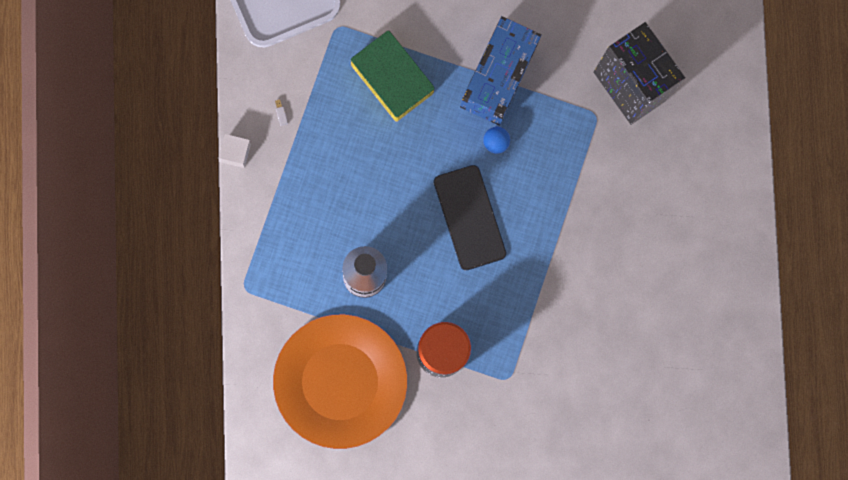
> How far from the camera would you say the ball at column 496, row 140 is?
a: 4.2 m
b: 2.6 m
b
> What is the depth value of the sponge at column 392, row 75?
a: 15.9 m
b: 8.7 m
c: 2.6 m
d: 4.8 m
c
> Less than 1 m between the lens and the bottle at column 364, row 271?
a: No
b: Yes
a
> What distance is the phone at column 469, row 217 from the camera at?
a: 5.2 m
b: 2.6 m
b
